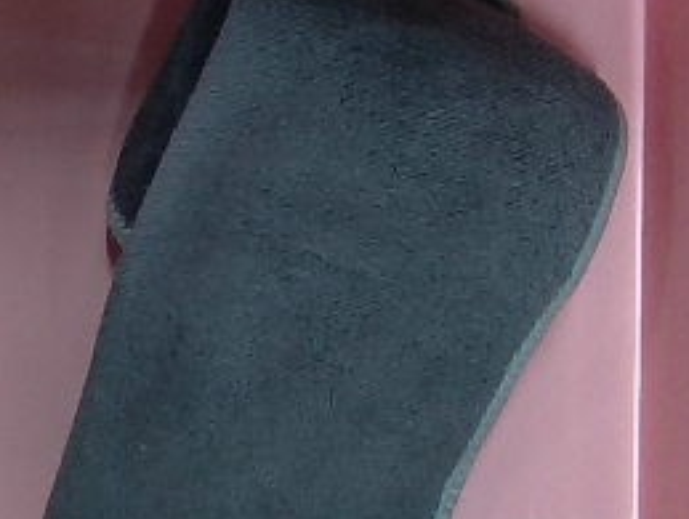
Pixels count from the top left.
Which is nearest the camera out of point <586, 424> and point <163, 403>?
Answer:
Point <163, 403>.
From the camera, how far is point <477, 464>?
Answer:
36.5 centimeters.
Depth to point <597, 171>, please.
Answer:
32.2 centimeters.
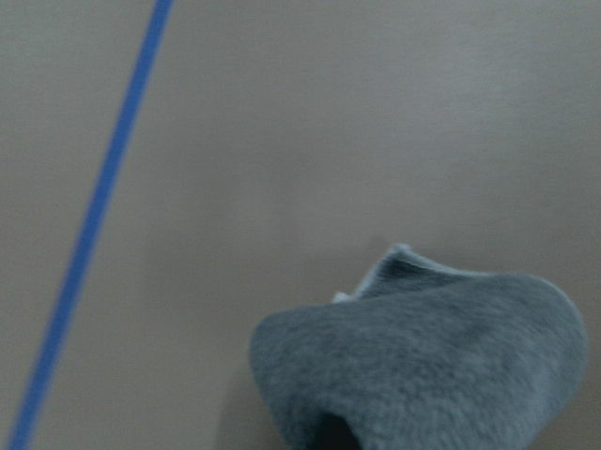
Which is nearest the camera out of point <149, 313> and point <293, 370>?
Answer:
Point <293, 370>.
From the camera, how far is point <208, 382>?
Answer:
20.0 centimeters.
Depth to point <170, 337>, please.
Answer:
20.6 centimeters.
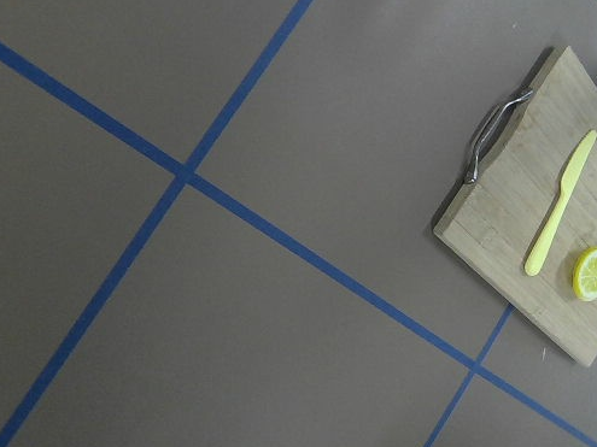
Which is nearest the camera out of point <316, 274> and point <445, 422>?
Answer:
Point <316, 274>.
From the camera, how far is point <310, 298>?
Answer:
50.8 centimeters.
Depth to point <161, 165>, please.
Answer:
42.2 centimeters.
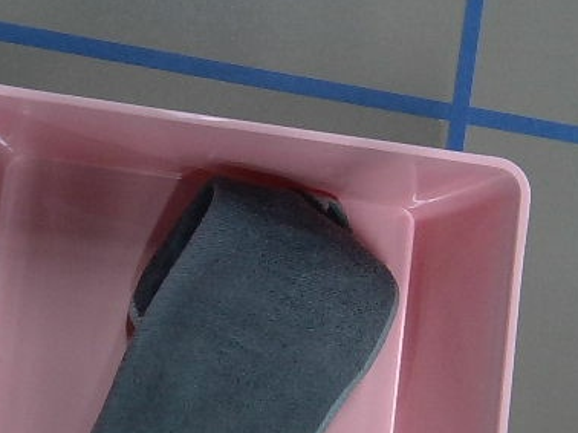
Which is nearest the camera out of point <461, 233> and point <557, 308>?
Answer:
Point <461, 233>.
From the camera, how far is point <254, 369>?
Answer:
34.3 centimeters.
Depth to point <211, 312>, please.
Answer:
33.8 centimeters.
